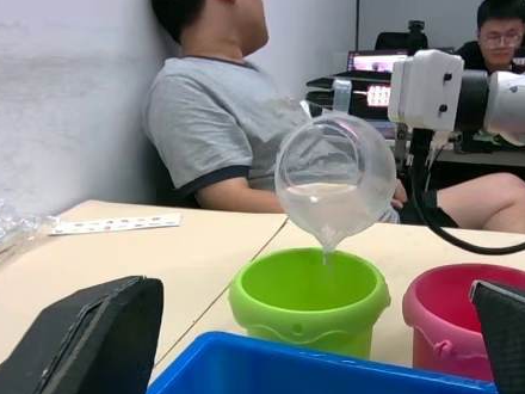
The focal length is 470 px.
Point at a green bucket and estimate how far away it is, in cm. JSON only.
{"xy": [291, 297], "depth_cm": 40.5}
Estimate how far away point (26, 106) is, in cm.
70.6
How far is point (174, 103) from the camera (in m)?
0.89
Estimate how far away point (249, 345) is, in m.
0.31
